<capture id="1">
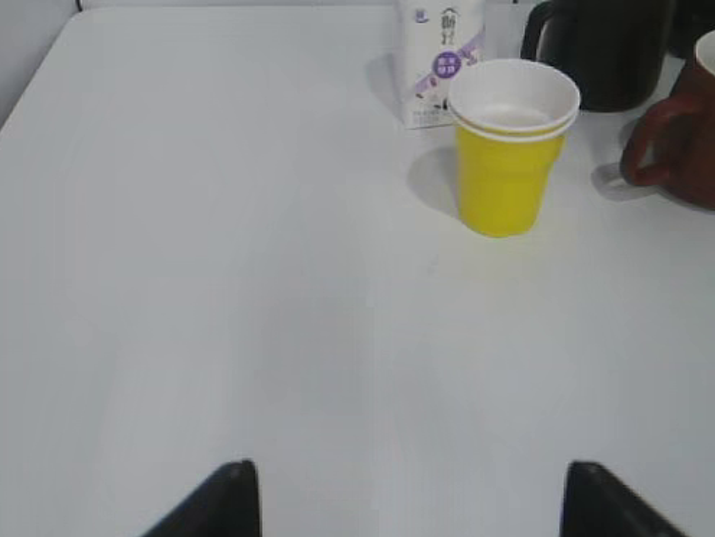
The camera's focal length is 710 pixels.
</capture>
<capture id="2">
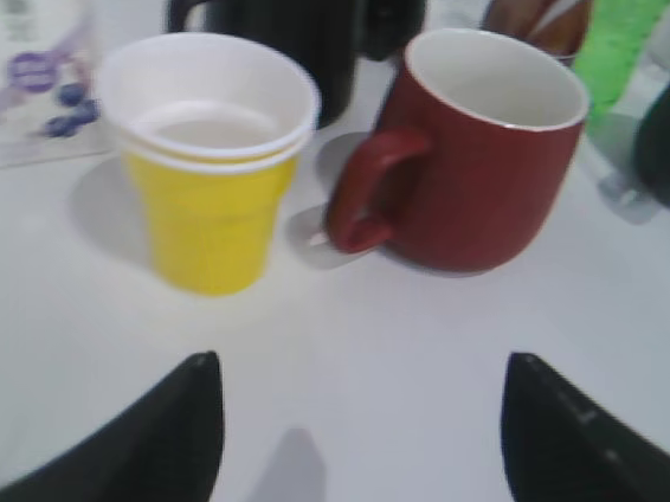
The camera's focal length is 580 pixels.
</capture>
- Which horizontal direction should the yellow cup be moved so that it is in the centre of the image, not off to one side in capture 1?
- Left.
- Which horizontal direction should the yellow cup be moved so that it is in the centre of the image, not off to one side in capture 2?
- Right.
